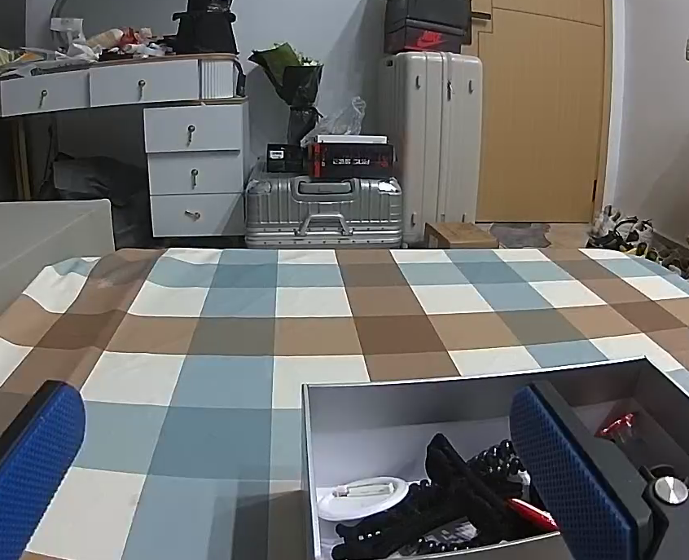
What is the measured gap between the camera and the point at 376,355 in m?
0.360

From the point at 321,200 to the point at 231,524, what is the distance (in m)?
1.295

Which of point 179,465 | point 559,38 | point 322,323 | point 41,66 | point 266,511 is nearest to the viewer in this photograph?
point 266,511

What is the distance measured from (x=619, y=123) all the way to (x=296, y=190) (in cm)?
178.4

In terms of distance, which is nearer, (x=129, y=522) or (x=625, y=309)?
(x=129, y=522)

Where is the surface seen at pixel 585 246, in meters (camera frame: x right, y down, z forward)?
(1.050, -0.129, 2.003)

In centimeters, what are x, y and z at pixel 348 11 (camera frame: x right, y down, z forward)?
(3.8, -111.1, 188.2)

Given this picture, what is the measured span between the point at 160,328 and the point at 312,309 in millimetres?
127

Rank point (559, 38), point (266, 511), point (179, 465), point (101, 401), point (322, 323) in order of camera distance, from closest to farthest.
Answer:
point (266, 511)
point (179, 465)
point (101, 401)
point (322, 323)
point (559, 38)

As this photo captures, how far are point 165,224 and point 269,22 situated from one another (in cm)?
94.5

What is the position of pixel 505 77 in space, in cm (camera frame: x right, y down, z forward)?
(74.8, -90.2, 206.7)

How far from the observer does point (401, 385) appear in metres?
0.213

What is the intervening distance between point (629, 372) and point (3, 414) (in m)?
0.361

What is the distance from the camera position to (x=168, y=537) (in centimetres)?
19.4

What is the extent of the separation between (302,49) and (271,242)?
0.949m

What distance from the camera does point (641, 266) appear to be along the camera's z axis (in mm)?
551

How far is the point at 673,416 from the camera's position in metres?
0.202

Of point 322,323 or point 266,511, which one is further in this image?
point 322,323

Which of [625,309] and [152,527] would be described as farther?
[625,309]

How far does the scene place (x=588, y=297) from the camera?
1.520 ft

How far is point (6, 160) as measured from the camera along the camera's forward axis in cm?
161.3

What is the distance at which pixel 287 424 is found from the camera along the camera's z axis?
0.920ft

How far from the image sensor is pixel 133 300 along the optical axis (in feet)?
1.369
